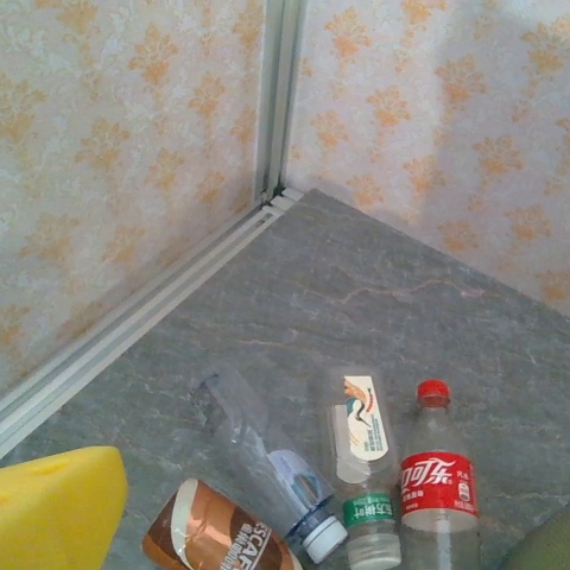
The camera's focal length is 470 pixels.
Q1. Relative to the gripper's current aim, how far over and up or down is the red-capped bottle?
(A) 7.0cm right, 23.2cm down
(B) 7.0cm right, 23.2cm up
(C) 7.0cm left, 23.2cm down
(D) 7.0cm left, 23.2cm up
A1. A

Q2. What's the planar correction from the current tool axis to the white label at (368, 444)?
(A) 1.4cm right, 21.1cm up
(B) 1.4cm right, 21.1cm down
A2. B

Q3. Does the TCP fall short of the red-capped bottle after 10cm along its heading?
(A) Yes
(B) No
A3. A

